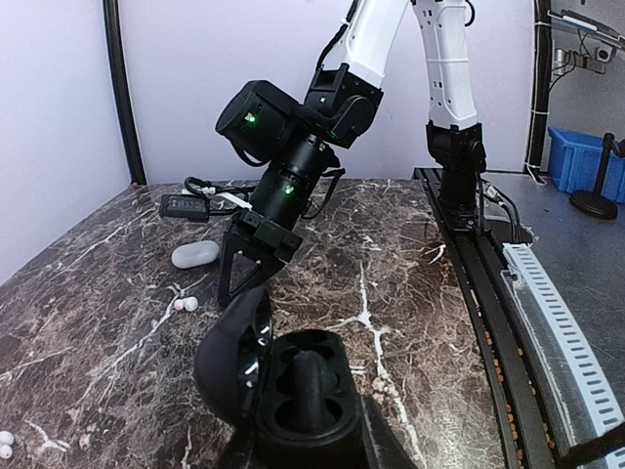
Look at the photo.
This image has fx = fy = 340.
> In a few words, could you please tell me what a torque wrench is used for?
Tightening bolts to a set torque
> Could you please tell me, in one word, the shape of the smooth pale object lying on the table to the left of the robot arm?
Oval
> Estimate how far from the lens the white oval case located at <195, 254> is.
16.8 inches
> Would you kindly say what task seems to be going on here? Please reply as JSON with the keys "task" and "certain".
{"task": "unclear; robot arms are positioned over a marble-patterned table with a few small items on it", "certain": false}
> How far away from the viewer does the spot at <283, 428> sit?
2.5 inches
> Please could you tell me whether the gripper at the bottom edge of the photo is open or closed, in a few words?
Can't tell from this view
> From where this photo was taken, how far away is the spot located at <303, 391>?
2.8 inches
